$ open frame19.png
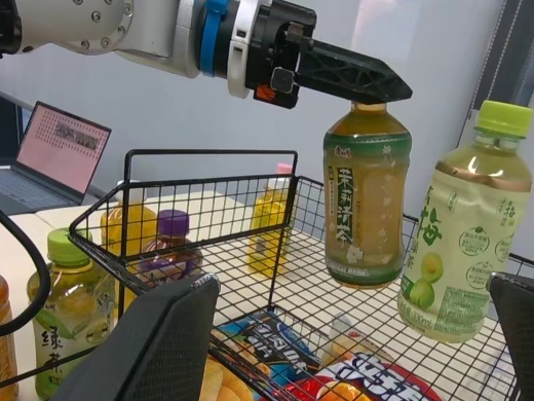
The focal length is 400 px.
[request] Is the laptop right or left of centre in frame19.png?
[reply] Left.
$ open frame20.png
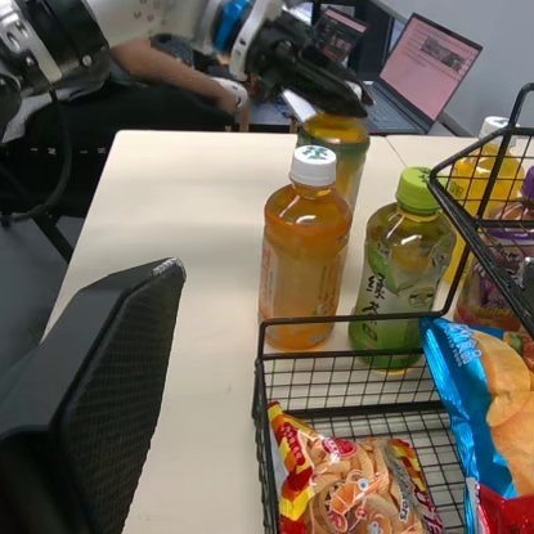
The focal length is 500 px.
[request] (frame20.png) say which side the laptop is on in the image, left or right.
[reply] Right.
